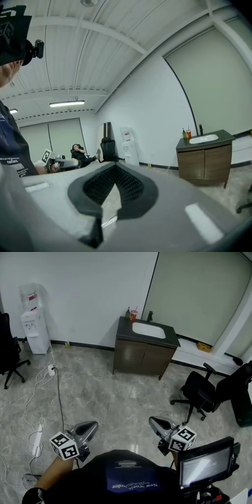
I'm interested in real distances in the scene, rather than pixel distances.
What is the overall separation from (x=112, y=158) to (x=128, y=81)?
233.5cm

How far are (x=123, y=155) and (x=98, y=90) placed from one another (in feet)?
8.55

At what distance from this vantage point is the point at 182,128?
1.26 meters

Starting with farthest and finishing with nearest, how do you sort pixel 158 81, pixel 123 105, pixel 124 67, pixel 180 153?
pixel 123 105, pixel 124 67, pixel 158 81, pixel 180 153

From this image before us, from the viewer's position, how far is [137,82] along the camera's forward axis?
181.0cm

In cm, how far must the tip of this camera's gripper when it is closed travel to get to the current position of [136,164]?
226.6

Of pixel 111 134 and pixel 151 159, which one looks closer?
pixel 151 159

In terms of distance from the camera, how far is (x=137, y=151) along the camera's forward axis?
218.5cm

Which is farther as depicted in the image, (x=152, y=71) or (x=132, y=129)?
(x=132, y=129)

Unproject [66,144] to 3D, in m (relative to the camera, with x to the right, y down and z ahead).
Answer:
(-2.816, 0.903, 2.800)

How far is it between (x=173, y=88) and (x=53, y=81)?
108.53 inches

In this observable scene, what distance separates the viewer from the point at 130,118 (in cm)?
220.4

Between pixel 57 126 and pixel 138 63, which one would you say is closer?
pixel 138 63

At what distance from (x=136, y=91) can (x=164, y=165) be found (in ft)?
6.55

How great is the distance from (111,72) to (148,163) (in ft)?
9.08

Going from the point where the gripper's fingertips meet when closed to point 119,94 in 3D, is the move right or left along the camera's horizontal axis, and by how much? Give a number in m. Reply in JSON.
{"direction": "left", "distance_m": 0.172}

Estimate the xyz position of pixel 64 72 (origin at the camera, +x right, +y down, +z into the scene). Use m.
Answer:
(-1.391, -1.272, 1.126)

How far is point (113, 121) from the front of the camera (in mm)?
2898

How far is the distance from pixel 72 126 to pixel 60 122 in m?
0.64

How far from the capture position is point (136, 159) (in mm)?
2121

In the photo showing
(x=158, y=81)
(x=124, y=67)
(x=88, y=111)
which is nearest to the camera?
(x=158, y=81)

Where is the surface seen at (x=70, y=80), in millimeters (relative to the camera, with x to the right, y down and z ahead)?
(-1449, -1228, 1443)

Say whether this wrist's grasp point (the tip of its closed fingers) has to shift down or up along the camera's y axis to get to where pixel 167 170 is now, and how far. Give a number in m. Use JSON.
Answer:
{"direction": "down", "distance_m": 0.962}

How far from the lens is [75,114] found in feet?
10.72

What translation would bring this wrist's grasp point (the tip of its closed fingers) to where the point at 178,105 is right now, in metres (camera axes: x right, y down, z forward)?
(1.028, -0.429, 1.142)

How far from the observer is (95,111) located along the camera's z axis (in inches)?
151.95

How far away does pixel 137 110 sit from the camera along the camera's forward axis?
1995 mm
